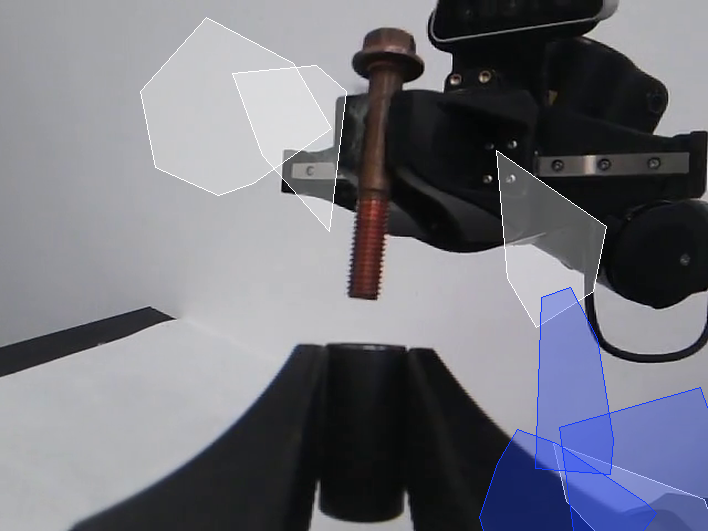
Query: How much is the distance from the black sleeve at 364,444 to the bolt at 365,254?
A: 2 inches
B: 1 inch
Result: A
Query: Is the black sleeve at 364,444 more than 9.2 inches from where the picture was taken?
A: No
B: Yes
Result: A
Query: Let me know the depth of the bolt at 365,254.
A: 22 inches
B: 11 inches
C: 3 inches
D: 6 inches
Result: D
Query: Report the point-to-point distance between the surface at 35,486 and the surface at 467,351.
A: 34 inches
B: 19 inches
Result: B
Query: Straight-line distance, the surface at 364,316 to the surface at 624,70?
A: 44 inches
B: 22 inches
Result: B
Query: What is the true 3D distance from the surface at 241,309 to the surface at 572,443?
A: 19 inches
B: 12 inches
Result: A
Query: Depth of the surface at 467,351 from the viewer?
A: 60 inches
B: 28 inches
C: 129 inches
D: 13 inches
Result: B
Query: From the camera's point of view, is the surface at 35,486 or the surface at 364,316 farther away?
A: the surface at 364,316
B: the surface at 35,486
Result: A
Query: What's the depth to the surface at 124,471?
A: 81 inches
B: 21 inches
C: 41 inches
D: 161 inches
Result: B
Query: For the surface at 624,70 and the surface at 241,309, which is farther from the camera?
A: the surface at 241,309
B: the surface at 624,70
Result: A
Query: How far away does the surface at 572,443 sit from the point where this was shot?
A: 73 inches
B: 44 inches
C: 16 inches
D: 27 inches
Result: D
